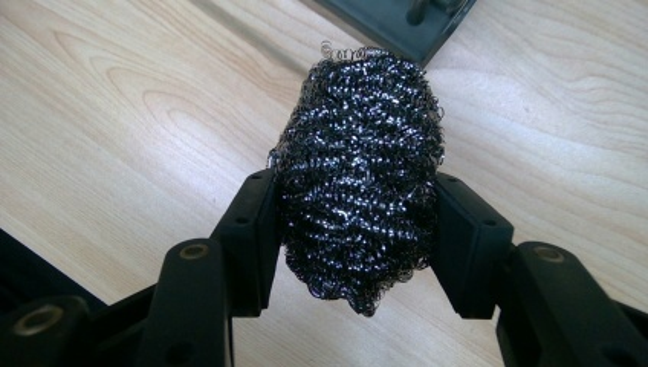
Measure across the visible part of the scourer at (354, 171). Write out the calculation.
Actual span: about 5.6 cm
Opposite edges: (342, 296), (366, 50)
Apparent span = sqrt((366 - 342)^2 + (296 - 50)^2) = 247 px
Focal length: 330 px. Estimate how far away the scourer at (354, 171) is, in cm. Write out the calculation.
Distance from the camera = focal length * actual span / apparent span = 330 * 5.6 / 247 = 7.5 cm
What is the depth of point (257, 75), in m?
0.211
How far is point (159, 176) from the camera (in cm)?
22.1
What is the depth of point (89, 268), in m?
0.231
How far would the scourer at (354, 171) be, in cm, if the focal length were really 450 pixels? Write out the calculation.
Distance from the camera = focal length * actual span / apparent span = 450 * 5.6 / 247 = 10.2 cm
